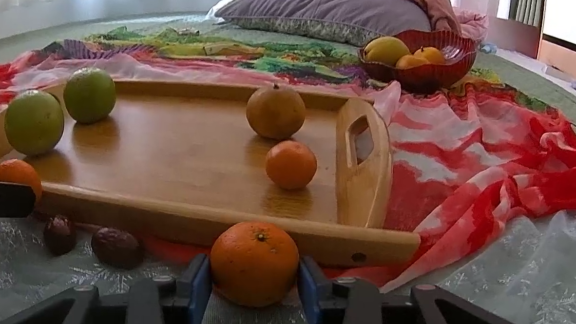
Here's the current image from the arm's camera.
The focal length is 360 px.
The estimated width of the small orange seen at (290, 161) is 3.5 cm.
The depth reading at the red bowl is 60.0 cm.
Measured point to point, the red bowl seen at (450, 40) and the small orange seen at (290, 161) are 56.6 cm apart.
